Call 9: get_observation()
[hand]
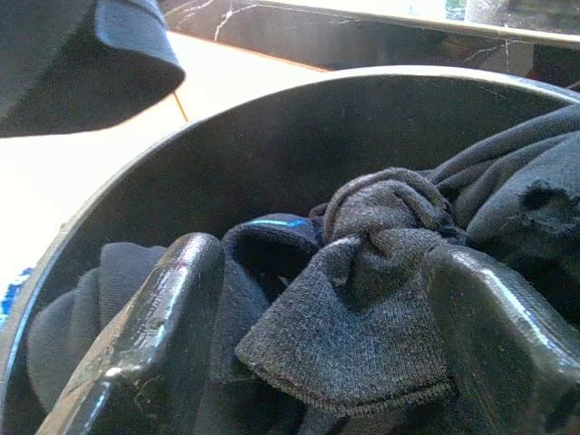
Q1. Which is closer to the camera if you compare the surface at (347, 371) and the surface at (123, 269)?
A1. surface at (347, 371)

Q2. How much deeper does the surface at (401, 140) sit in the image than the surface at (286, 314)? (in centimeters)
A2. 15.3

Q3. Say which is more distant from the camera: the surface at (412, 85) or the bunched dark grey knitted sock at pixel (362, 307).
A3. surface at (412, 85)

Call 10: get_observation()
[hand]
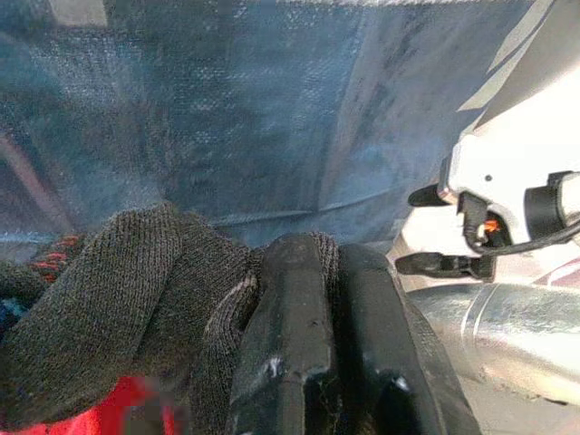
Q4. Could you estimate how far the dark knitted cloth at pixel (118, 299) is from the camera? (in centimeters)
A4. 8.3

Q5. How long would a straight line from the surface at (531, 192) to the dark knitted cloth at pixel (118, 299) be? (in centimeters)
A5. 25.6

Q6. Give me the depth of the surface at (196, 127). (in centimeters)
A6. 25.9

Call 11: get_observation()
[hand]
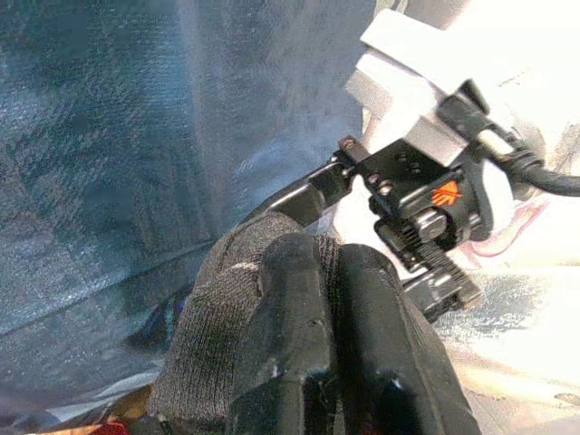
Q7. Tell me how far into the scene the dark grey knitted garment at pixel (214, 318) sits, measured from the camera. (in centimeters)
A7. 10.6

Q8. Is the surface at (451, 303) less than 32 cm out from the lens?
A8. yep

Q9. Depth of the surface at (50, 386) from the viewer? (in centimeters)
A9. 39.1

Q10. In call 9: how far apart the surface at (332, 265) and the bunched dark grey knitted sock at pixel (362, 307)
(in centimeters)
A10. 1.7

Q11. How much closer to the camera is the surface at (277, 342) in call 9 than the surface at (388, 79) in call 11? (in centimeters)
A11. 2.4

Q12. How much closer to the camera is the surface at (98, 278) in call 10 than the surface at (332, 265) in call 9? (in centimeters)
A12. 3.9

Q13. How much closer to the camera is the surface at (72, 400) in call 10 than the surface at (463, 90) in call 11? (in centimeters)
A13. 2.7

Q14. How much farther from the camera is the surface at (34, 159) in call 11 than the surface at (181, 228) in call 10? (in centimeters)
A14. 9.7

